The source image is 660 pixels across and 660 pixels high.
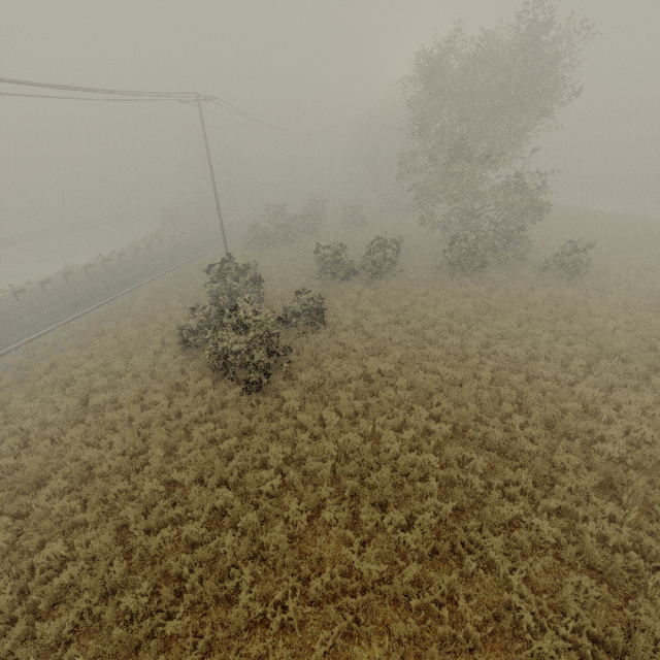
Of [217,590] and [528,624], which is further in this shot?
[217,590]

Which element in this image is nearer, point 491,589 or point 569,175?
point 491,589

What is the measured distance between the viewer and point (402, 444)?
971 centimetres

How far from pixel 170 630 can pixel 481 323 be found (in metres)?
15.1

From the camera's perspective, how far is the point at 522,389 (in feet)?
37.0

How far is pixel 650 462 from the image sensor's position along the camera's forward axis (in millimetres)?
8453

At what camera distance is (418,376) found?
38.5 ft

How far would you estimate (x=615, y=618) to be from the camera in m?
5.98

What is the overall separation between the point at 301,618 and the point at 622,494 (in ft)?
25.6

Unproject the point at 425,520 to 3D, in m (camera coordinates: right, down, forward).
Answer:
(2.26, 4.51, 7.82)

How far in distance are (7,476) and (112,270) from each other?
942 inches

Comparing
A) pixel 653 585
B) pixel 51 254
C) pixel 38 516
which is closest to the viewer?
pixel 653 585

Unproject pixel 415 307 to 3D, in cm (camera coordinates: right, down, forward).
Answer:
(439, -114, 1703)

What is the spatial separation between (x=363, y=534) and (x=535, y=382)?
795cm

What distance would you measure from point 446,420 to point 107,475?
1012cm

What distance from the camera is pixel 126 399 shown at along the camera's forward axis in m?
12.3

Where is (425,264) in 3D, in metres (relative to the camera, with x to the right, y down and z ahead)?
(6.86, -4.71, 23.72)

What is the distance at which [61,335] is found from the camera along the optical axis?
1725cm

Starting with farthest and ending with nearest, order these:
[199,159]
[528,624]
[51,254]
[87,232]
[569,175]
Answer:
[569,175]
[199,159]
[87,232]
[51,254]
[528,624]

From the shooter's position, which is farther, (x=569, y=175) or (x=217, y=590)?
(x=569, y=175)

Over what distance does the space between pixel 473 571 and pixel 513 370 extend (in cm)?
791

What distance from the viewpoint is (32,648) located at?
6020 mm

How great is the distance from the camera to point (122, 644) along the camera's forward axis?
19.3 ft
